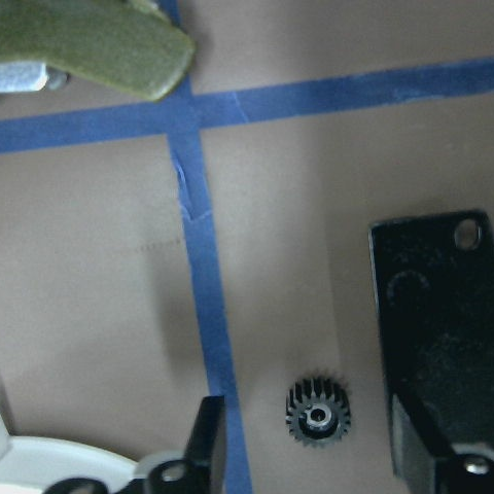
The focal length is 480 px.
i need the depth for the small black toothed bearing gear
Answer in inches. 6.8 inches
